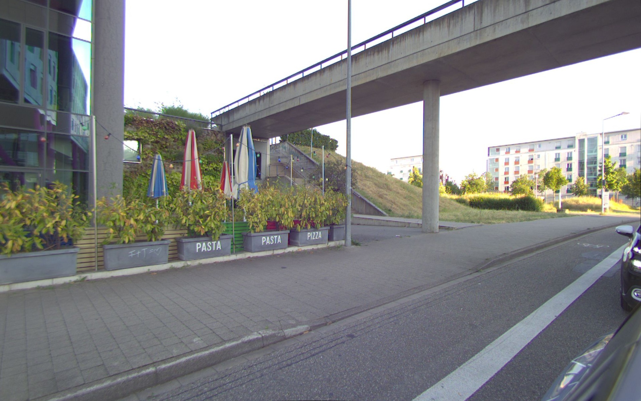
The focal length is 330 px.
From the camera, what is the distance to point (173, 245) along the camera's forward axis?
664 cm

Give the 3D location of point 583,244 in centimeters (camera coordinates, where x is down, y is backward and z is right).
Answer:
(140, -1015, 818)

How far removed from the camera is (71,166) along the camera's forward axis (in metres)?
12.2

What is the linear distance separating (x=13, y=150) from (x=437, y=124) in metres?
14.8

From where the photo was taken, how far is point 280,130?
21.6 meters

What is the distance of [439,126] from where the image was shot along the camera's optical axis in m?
12.4

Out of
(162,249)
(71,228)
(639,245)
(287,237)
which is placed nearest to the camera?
(639,245)

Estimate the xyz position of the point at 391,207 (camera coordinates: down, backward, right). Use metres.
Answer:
(0.68, -21.16, 4.78)

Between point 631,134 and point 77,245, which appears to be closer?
point 77,245

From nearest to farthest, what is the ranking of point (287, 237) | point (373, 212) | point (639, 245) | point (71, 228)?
1. point (639, 245)
2. point (71, 228)
3. point (287, 237)
4. point (373, 212)

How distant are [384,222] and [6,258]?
13.8m

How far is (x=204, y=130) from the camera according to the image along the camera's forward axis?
20.8 metres

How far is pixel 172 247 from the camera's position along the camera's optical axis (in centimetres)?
663

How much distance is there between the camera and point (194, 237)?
640cm

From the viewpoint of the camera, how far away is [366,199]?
2103cm

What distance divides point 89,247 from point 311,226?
490 centimetres

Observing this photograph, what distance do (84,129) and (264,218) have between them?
11.8ft

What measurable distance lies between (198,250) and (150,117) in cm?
1493

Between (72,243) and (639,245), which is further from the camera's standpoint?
(72,243)

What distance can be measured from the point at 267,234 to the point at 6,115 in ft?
34.3

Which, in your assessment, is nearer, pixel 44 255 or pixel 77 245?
pixel 44 255

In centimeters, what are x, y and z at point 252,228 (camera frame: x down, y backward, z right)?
(70, -747, -143)

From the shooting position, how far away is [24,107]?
11.3 meters
